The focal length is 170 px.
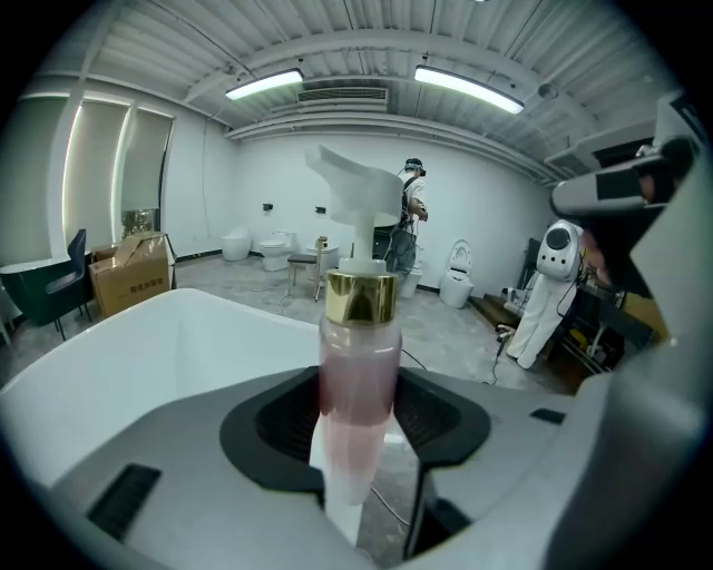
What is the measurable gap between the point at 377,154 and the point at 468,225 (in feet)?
6.317

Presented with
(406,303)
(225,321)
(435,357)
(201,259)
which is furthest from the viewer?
(201,259)

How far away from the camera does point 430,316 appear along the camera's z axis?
1971mm

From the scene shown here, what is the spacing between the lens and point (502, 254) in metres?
2.430

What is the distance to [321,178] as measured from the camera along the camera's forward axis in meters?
2.677

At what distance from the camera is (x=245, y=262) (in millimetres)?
2858

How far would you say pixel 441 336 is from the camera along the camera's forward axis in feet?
5.204

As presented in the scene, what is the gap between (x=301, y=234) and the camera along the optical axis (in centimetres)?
304.3

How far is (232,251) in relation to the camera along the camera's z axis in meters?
2.738

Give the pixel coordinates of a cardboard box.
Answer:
(128, 273)

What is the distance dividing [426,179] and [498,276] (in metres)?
2.148

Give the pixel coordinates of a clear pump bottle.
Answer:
[360, 377]

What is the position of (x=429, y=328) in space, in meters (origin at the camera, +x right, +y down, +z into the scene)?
(0.799, 0.485, 1.707)

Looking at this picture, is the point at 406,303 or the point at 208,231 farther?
the point at 208,231

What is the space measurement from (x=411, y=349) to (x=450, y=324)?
83.5 centimetres

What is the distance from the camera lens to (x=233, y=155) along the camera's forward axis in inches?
104.39

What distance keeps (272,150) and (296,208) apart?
1379 mm

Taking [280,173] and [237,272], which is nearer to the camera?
[237,272]

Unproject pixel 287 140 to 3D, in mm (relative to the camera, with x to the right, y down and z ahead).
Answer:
(-1283, -2746, 2538)
